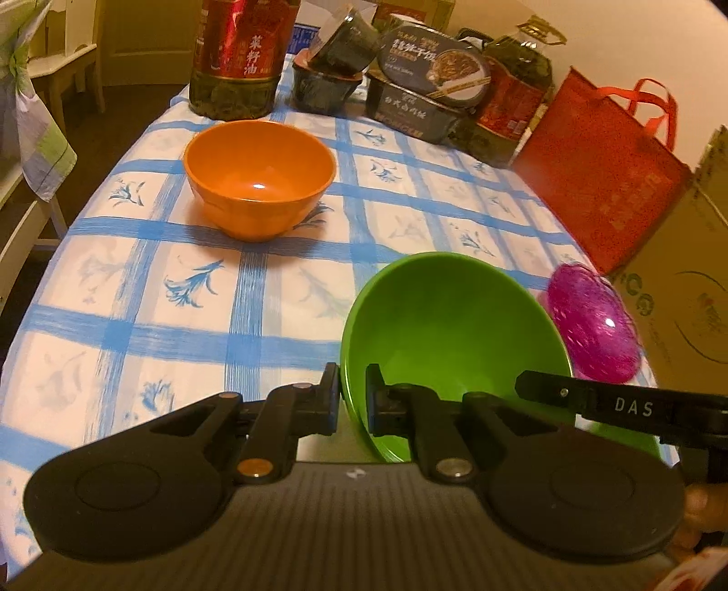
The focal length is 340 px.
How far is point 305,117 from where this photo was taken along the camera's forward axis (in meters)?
0.527

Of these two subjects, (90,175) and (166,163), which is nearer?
(166,163)

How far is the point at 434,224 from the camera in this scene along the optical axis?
43.3cm

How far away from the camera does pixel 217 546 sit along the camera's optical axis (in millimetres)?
37

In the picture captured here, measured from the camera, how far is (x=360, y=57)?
47.2 centimetres

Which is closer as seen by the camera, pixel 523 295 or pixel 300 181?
pixel 523 295

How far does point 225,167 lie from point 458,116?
443mm

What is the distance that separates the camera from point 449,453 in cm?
6.5

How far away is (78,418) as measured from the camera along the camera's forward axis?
6.79 inches

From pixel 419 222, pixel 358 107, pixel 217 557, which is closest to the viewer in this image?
pixel 217 557

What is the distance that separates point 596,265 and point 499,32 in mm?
1578

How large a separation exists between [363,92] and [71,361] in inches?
29.18

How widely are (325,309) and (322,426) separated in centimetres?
21.0

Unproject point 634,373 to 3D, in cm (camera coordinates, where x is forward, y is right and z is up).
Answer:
(31.2, 35.6, -11.0)

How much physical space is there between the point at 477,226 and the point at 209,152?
1.209 feet

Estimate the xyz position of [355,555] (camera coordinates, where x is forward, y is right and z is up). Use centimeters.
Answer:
(3.9, 0.0, -4.0)

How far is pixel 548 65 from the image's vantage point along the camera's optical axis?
478 mm

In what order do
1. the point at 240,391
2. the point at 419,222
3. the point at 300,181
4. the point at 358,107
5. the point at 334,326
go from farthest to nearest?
1. the point at 358,107
2. the point at 419,222
3. the point at 300,181
4. the point at 334,326
5. the point at 240,391

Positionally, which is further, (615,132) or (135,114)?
(135,114)

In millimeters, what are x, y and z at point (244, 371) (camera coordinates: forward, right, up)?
(246, -85, -65)

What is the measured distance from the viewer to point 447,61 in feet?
1.640

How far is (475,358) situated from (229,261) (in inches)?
9.05

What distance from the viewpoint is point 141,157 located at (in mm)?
360
